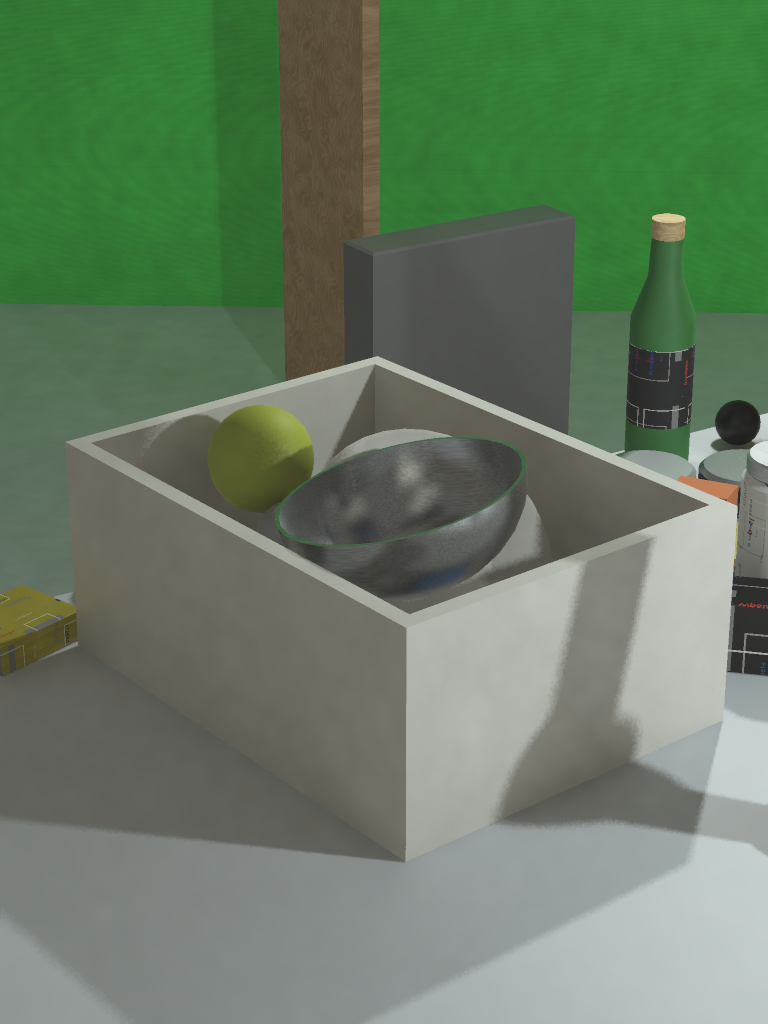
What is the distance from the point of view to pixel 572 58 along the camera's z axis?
480.2 centimetres

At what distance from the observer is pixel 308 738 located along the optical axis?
150.9 cm

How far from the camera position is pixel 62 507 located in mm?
4018

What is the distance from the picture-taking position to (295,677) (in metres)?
1.503

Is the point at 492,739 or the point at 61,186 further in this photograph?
the point at 61,186

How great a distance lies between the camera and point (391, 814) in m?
1.454

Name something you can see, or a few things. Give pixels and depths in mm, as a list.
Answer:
- bowl (407, 507): 1619 mm
- ball (737, 422): 2093 mm

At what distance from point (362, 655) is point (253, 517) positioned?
38.4 centimetres

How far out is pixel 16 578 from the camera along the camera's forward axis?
3.746m

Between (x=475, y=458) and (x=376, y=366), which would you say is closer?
(x=475, y=458)

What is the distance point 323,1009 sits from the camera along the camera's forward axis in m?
1.310

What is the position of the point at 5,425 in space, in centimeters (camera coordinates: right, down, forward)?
(-74.3, -17.0, 438.8)

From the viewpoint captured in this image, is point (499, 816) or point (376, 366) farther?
point (376, 366)

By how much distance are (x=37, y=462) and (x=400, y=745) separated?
2.876 metres

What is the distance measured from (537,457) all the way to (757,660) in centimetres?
22.6

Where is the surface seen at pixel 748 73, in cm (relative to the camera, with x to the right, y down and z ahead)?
(78.3, -94.1, 479.9)

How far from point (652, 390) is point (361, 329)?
1.197 m

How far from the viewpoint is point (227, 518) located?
1.541m
